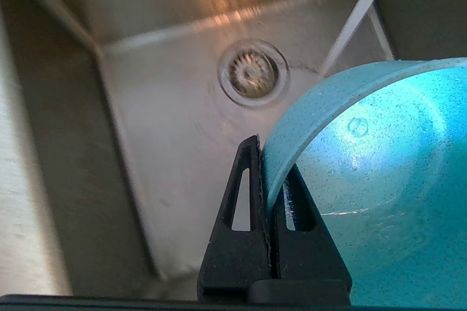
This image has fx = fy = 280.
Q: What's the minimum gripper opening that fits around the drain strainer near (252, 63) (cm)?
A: 12 cm
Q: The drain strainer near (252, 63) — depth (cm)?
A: 48 cm
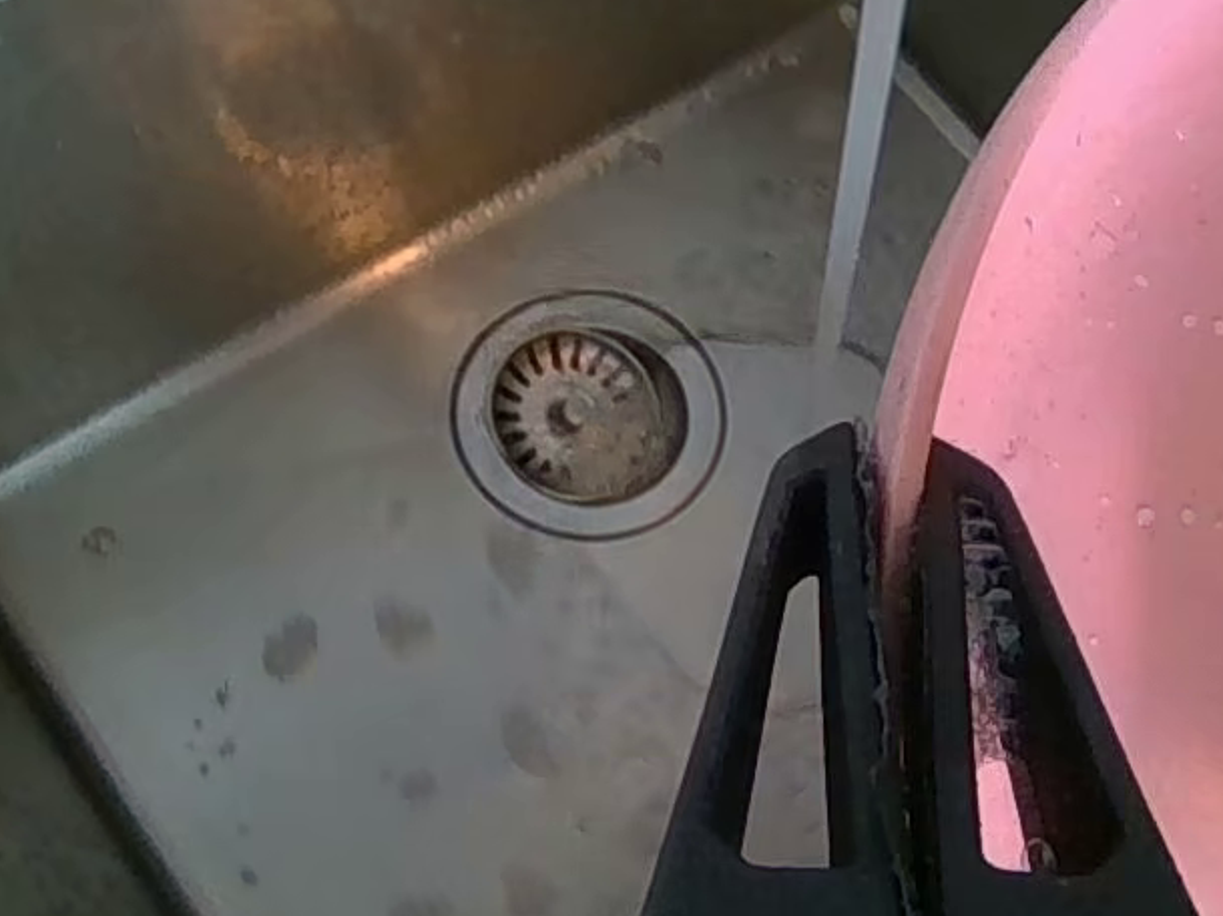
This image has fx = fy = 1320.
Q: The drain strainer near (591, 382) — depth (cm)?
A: 58 cm
